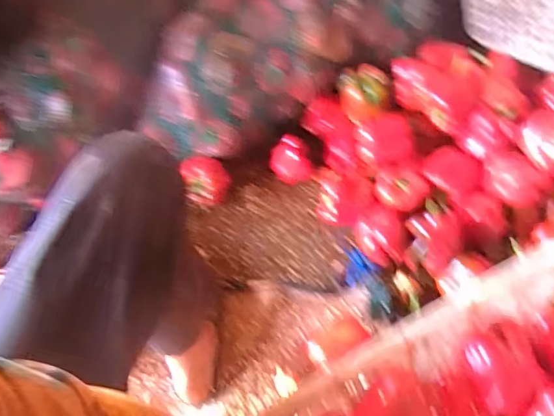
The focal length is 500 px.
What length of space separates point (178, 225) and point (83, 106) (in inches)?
19.45

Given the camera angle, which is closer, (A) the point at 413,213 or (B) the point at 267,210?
(A) the point at 413,213

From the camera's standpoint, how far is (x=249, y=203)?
1.028 m

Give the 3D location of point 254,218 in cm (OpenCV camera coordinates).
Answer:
(-4.3, 2.1, 101.2)

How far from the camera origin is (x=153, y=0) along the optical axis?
1180mm

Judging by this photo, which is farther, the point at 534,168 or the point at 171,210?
the point at 534,168

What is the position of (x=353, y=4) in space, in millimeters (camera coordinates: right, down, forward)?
(186, -493, 1212)

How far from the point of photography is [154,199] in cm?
51.6

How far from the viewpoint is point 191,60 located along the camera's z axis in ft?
3.299

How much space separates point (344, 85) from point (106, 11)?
1.763ft

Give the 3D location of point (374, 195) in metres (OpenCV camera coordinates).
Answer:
(0.183, -0.024, 0.938)

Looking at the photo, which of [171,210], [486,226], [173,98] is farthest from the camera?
[173,98]

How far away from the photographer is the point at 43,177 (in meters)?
0.927

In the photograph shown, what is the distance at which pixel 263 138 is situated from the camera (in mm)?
1084

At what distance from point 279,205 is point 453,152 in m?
0.356

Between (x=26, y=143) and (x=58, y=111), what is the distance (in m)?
0.081

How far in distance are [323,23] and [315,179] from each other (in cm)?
48.0

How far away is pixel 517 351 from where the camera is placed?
52.7 cm

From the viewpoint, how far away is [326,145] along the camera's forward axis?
3.421 ft

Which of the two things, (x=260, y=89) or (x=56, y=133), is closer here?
(x=56, y=133)

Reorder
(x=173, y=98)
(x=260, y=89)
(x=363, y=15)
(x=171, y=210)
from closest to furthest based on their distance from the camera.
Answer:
(x=171, y=210)
(x=173, y=98)
(x=260, y=89)
(x=363, y=15)

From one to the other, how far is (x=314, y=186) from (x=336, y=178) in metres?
0.047

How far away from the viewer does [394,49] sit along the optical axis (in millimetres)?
1265
